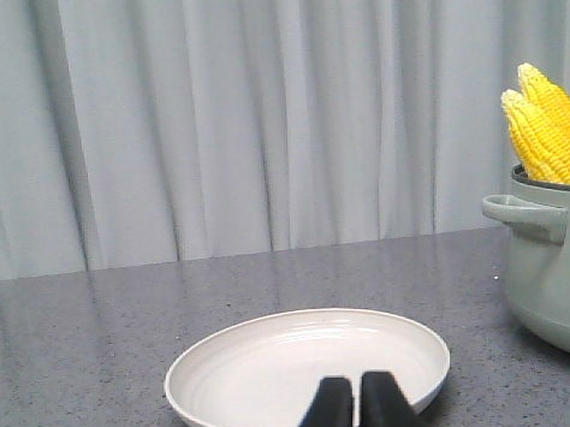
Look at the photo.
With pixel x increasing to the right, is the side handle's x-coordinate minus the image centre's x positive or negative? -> Positive.
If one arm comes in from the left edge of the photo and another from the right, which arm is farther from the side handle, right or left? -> Left.
